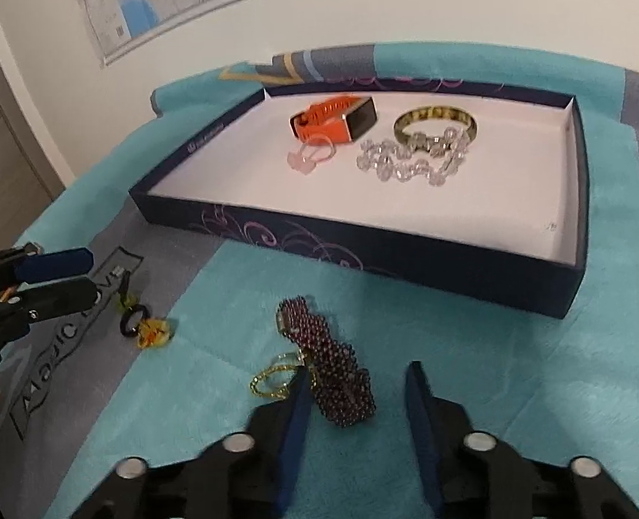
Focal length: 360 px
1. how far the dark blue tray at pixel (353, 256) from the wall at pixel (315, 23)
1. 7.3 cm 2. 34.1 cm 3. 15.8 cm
2. 34.1 cm
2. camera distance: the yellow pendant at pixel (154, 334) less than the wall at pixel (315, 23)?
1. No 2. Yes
2. Yes
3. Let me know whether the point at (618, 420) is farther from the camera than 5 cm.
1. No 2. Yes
2. Yes
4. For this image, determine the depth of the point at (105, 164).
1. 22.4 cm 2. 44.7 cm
2. 44.7 cm
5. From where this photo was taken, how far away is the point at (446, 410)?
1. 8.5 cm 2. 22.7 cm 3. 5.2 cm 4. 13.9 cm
1. 8.5 cm
